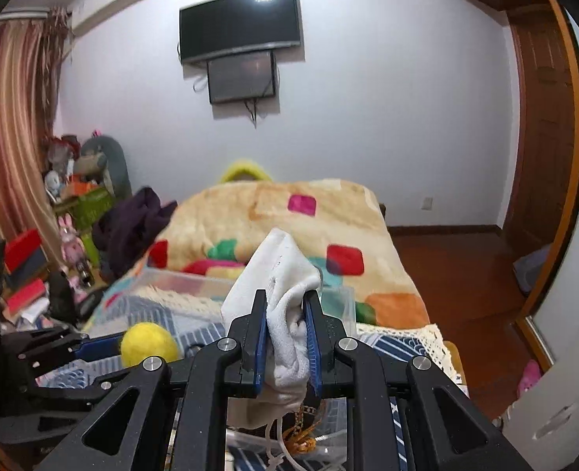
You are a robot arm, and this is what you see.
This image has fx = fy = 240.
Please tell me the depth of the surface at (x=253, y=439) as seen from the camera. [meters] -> 0.11 m.
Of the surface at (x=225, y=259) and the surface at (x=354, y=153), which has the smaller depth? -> The surface at (x=225, y=259).
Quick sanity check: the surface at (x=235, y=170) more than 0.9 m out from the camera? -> Yes.
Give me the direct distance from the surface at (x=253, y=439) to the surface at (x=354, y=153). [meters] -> 1.50 m.
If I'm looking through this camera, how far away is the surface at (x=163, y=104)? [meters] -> 1.25 m.
